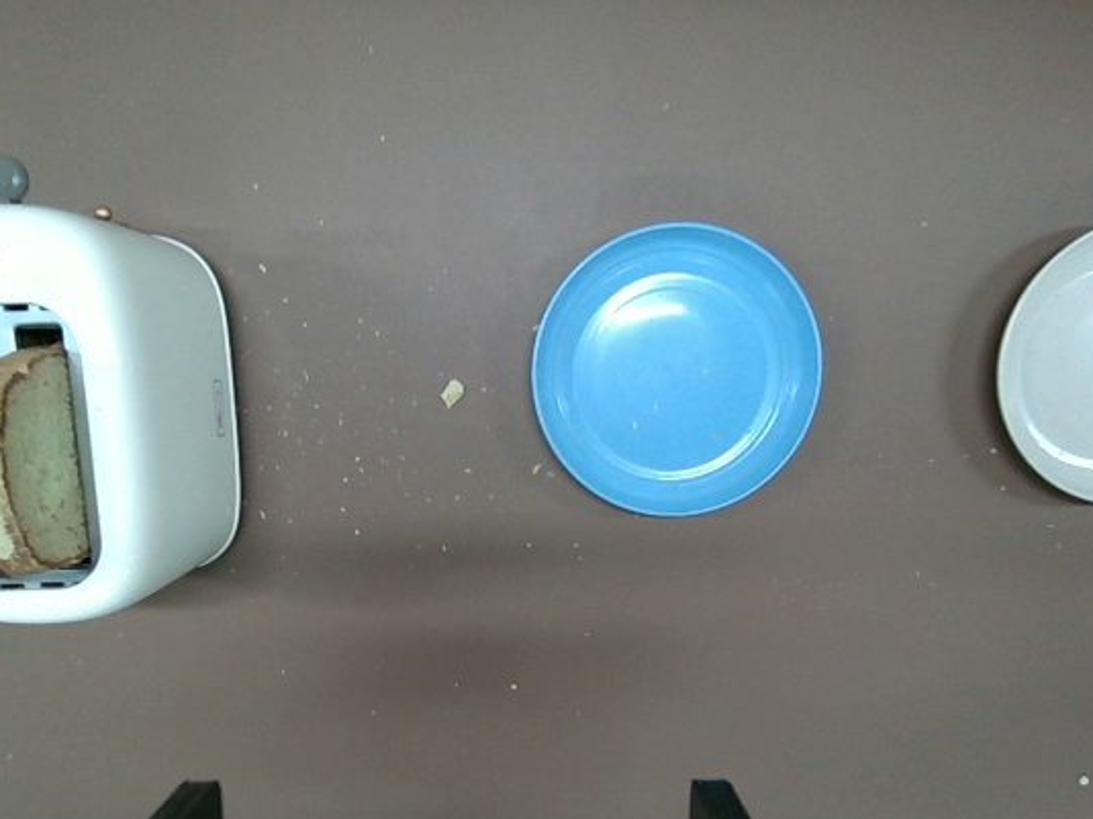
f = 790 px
I'm about to grab the blue plate. How wide is it?
Answer: roughly 19.8 centimetres
ok so the blue plate and the white toaster, which one is further away from the camera in this shot
Answer: The blue plate, it's more distant.
